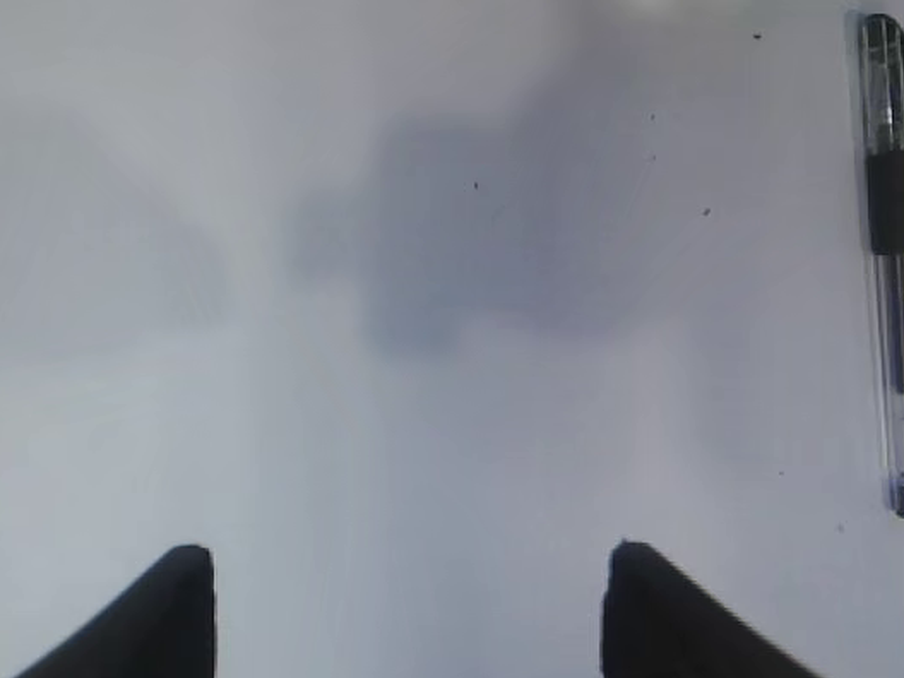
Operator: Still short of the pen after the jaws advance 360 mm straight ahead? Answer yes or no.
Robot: No
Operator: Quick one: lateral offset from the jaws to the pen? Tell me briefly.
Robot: Roughly 139 mm to the right.
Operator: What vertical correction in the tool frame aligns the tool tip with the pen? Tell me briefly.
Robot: 74 mm up in the wrist view.
